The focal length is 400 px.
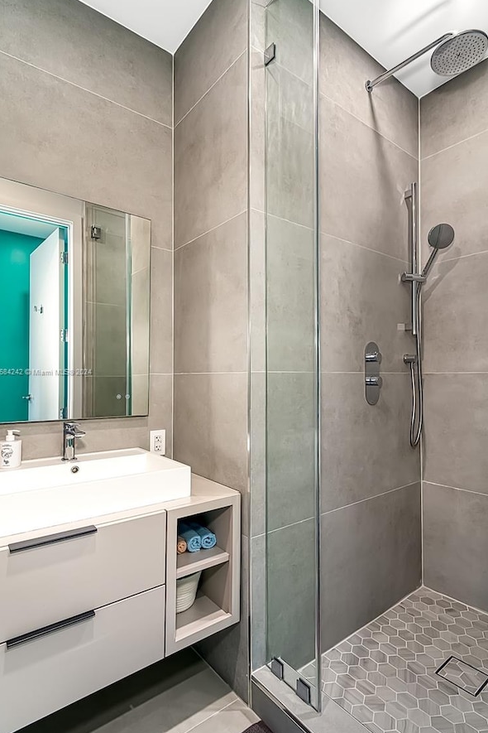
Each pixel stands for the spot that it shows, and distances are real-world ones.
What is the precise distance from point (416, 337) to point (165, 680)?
176 centimetres

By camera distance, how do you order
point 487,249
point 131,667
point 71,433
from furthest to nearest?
1. point 487,249
2. point 71,433
3. point 131,667

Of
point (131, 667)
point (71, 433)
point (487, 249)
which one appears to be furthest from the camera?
point (487, 249)

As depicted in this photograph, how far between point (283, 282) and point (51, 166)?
98 centimetres

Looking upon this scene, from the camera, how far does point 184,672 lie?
150 cm

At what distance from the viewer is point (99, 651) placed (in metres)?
1.10

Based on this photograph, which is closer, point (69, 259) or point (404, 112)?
point (69, 259)

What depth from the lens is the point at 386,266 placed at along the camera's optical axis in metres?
1.82

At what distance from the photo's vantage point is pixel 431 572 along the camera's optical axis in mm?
1900

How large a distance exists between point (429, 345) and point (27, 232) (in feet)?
5.80

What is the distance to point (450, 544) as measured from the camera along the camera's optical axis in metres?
1.87

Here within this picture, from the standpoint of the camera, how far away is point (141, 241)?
5.72ft

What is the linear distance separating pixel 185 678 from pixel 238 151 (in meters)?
1.92

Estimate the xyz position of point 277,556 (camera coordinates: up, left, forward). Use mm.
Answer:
(-646, -114, 1357)

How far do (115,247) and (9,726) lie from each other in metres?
1.52

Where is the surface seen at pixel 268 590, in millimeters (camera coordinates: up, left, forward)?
(-778, -85, 1391)

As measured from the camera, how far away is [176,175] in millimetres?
1841

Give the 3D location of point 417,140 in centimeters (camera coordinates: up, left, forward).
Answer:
(107, -82, 192)

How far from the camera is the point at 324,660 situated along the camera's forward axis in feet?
4.93

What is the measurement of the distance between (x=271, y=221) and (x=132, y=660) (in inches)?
56.4

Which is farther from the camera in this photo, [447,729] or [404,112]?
[404,112]

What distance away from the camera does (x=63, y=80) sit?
1.56m

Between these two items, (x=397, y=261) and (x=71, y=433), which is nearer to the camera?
(x=71, y=433)
